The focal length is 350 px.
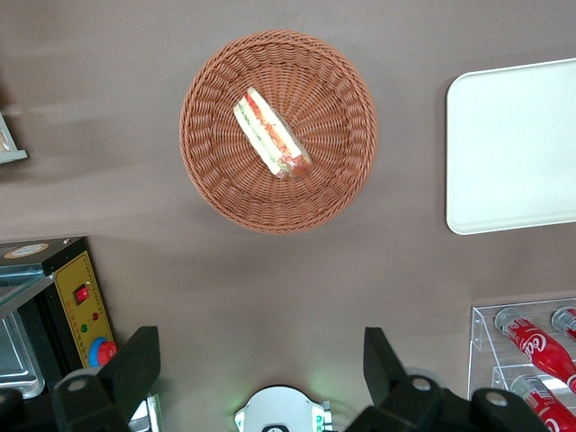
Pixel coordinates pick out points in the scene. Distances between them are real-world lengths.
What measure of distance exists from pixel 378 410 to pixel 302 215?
0.48 m

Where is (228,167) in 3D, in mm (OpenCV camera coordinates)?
(-102, -87, 574)

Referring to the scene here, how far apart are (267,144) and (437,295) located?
1.431 ft

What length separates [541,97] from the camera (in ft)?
1.79

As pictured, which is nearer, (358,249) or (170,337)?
(358,249)

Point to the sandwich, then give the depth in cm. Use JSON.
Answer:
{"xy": [271, 135], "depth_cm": 46.9}

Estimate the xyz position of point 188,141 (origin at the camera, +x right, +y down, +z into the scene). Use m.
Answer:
(-0.152, -0.118, 0.519)

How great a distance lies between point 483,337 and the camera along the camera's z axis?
68.2 cm

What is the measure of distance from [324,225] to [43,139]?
0.49 metres

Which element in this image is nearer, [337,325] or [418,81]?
[418,81]

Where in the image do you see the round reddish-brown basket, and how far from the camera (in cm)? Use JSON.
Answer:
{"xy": [207, 181], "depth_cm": 55.0}

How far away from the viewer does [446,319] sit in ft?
2.21

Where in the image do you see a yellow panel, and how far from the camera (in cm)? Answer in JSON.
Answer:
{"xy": [76, 301], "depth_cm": 56.9}

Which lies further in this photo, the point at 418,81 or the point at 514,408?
the point at 418,81

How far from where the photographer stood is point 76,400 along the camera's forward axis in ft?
0.32

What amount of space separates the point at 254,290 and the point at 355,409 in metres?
0.35

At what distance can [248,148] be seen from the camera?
561 mm

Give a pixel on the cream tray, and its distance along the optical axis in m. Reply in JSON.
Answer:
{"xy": [514, 144], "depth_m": 0.569}

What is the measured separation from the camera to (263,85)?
535mm

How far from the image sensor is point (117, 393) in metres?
0.11

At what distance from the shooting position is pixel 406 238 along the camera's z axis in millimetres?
621
